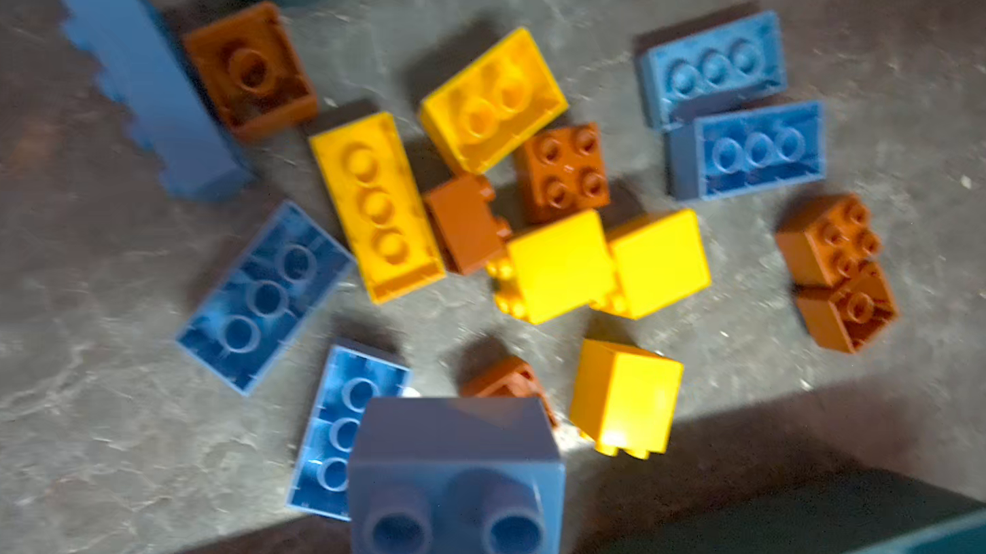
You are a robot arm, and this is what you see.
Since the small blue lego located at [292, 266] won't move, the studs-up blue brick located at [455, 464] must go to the left in the image to meet it.
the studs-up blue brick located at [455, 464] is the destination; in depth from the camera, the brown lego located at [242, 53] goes closer
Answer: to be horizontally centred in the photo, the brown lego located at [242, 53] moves right.
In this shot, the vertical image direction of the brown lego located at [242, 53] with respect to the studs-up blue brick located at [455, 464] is up.
